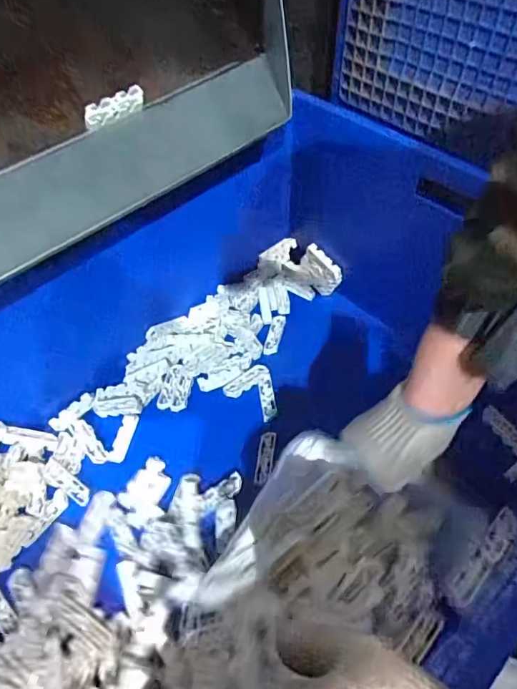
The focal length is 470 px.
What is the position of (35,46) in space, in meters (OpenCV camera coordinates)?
(-0.240, -0.321, 0.500)

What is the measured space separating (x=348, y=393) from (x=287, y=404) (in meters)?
0.106

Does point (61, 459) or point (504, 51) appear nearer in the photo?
point (504, 51)

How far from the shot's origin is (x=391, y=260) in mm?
811

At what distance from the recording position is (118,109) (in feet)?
1.782

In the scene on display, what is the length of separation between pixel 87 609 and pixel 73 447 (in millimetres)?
230

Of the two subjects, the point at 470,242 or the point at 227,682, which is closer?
the point at 470,242

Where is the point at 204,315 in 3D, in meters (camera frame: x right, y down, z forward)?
(-0.096, -0.052, 0.820)

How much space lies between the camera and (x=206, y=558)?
23.72 inches

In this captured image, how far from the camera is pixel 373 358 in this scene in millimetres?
817

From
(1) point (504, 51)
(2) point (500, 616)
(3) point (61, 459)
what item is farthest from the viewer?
(3) point (61, 459)

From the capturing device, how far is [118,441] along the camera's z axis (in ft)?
2.310

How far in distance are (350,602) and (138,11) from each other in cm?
84.3

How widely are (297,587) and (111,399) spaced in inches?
15.82

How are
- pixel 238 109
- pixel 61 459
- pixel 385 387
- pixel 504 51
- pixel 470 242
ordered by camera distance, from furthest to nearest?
1. pixel 385 387
2. pixel 61 459
3. pixel 238 109
4. pixel 504 51
5. pixel 470 242

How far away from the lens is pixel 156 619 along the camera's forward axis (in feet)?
1.640

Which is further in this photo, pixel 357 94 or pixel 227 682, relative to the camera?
pixel 357 94

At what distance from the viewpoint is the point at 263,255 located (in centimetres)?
87.5

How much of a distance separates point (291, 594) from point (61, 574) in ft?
0.954

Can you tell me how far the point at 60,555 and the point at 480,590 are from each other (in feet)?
1.661

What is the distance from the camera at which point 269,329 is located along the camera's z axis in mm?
834

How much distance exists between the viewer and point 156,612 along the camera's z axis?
0.502 meters

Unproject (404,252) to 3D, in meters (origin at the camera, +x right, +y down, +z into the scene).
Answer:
(0.238, -0.151, 0.763)
